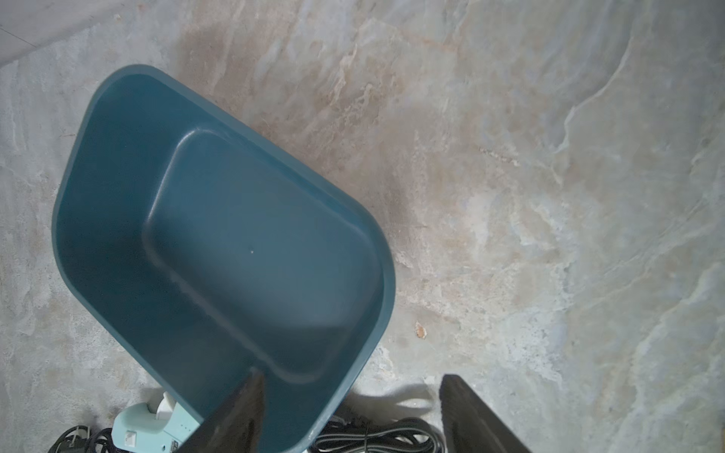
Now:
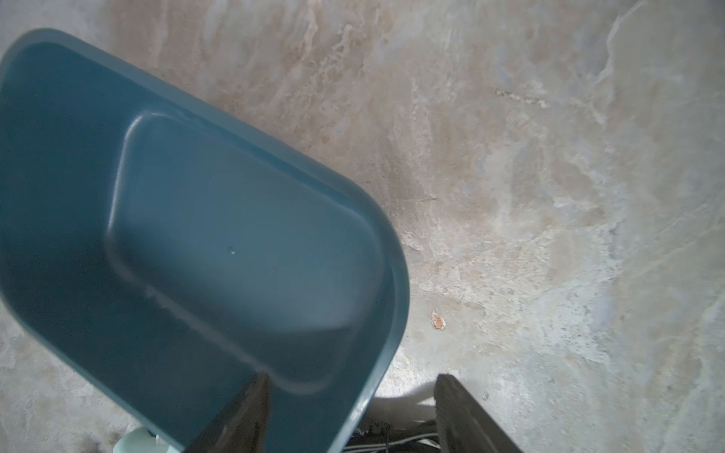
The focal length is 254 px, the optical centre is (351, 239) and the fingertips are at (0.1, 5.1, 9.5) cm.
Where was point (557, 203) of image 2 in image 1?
[523, 241]
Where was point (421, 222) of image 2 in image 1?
[413, 244]
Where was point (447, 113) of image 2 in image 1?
[440, 160]
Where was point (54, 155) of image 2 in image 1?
[121, 154]
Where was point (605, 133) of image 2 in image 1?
[562, 191]
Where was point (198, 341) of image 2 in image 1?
[209, 325]
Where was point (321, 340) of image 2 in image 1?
[318, 336]
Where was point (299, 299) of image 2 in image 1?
[302, 298]
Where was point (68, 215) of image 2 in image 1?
[120, 203]
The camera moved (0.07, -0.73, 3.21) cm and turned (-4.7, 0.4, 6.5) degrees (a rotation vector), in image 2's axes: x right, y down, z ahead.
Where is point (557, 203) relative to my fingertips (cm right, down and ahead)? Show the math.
In image 1: (523, 241)
Lens distortion: small
Without the rotation = (523, 241) rotated by (4.7, -0.4, -6.5) degrees = (519, 201)
Shift in x = 519 - 557 = -38 px
Pixels from centre = 519 - 351 = 168 px
Depth = (focal length * move right - pixels from centre * move ahead) / shift = (254 * 0.07 - 168 * 3.21) / (-38) = (17.78 - 539.28) / (-38) = -521.5 / (-38) = 13.7 cm
Right of the camera = (x - centre x) * depth / focal length = (557 - 351) * 13.7 / 254 = 11.1 cm
Down from the camera = (y - centre y) * depth / focal length = (203 - 239) * 13.7 / 254 = -1.9 cm
From the fingertips = (right, down, depth) - fingertips = (11.1, -1.9, 13.7) - (0.1, 5.1, 9.5) = (11.0, -7.0, 4.2) cm
Between the fingers? no
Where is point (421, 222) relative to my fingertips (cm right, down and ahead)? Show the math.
In image 1: (413, 244)
Lens distortion: small
Without the rotation = (413, 244) rotated by (4.7, -0.4, -6.5) degrees = (410, 216)
Shift in x = 410 - 421 = -11 px
Pixels from centre = 410 - 351 = 59 px
Depth = (focal length * move right - pixels from centre * move ahead) / shift = (254 * 0.07 - 59 * 3.21) / (-11) = (17.78 - 189.39) / (-11) = -171.61 / (-11) = 15.6 cm
Right of the camera = (x - centre x) * depth / focal length = (421 - 351) * 15.6 / 254 = 4.3 cm
Down from the camera = (y - centre y) * depth / focal length = (222 - 239) * 15.6 / 254 = -1.0 cm
From the fingertips = (right, down, depth) - fingertips = (4.3, -1.0, 15.6) - (0.1, 5.1, 9.5) = (4.2, -6.1, 6.1) cm
Between the fingers? no
